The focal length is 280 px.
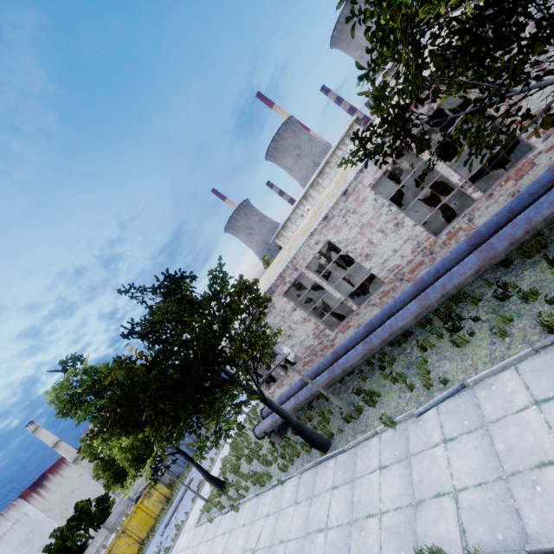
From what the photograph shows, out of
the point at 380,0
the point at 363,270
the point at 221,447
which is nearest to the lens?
the point at 380,0

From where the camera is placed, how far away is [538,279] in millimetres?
6750

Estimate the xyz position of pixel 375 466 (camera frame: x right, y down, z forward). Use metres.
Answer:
(2.63, 5.06, 7.41)

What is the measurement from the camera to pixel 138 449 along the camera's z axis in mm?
14250

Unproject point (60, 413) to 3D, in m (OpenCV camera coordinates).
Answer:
(-11.12, 6.99, 14.21)

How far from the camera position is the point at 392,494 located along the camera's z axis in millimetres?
6402

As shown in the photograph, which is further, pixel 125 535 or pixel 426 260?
pixel 125 535

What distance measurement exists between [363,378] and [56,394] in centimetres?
1525

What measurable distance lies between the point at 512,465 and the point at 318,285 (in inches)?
874

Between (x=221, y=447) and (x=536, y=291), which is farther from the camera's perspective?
(x=221, y=447)

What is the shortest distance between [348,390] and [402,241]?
632 cm

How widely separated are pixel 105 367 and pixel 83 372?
28.7 ft

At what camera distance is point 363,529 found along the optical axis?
6465 mm

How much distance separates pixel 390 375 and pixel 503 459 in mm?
4461

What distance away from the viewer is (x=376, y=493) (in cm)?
681

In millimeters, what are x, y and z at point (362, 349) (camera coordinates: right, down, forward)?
(2963, 2512, 9625)

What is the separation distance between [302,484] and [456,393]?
6.43 metres

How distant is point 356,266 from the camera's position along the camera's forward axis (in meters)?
22.9

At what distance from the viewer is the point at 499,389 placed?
581 centimetres

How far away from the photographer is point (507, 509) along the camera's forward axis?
14.6 feet

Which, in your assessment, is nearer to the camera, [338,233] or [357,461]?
[357,461]

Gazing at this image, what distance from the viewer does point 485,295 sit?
26.1ft

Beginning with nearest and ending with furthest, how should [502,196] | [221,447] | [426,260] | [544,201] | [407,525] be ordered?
1. [407,525]
2. [544,201]
3. [502,196]
4. [426,260]
5. [221,447]
